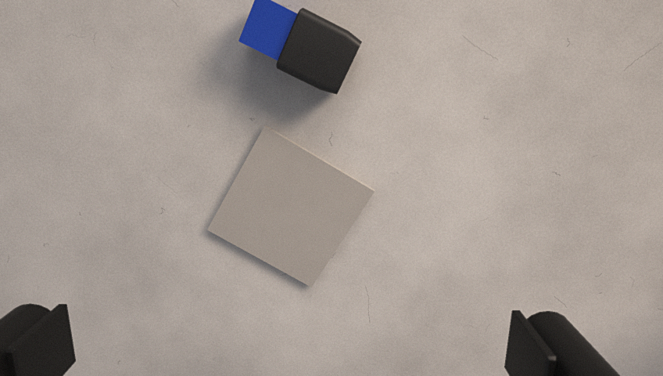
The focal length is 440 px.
Measured against the claw, the point at (245, 322) lies left.
Seen from the wrist camera, the point at (560, 31) is offset from the fingertips by 4 in to the right.
For the fingers to line up with the point at (409, 354), the hand should shift 2 in to the right.
The remaining forward travel before the fingers are even with the tile near (289, 207) is 3 in.
In the wrist camera image, the vertical offset of the plug near (301, 44) from the gripper's pointing line is 3 in up.
To be level with the plug near (301, 44), the gripper must still advance 3 in.
